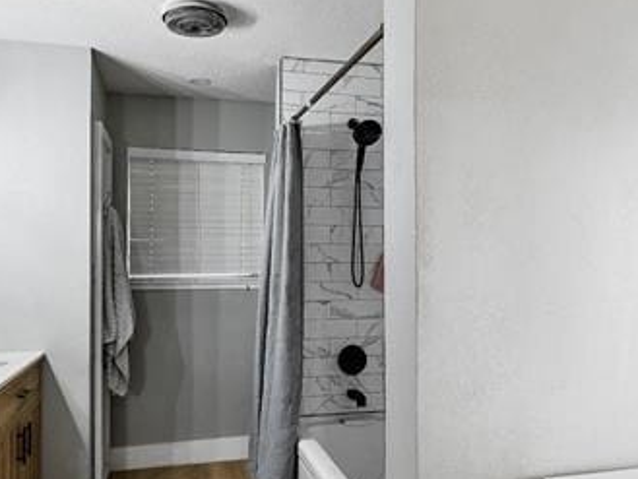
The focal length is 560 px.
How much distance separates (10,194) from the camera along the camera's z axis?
2857mm

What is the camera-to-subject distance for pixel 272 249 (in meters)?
2.95

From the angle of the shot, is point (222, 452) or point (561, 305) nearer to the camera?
point (561, 305)

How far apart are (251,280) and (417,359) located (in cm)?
283

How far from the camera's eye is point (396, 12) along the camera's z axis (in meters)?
1.42

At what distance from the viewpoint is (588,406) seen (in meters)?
1.40

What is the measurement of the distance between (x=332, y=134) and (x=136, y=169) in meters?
1.50

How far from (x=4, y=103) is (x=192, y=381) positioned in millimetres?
2097

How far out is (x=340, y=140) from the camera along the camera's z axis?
3171 millimetres

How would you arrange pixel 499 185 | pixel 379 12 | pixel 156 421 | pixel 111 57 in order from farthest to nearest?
pixel 156 421 → pixel 111 57 → pixel 379 12 → pixel 499 185

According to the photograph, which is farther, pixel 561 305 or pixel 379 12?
pixel 379 12

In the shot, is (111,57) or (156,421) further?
(156,421)

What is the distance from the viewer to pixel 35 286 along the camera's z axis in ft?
9.43

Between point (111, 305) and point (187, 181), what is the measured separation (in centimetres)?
107

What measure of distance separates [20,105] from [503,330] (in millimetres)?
2664

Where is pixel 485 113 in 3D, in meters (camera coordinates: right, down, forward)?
(0.39, -0.29, 1.36)

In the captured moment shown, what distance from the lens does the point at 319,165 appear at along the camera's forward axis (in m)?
3.14

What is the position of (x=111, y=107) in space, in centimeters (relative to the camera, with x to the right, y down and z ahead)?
(-141, -89, 381)

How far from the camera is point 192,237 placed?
396cm

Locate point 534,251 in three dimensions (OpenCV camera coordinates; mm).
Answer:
(518, 31, 1381)

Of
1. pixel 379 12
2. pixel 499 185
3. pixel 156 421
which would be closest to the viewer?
pixel 499 185

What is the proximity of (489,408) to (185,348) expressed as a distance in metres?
2.91

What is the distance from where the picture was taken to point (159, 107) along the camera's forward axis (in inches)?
154
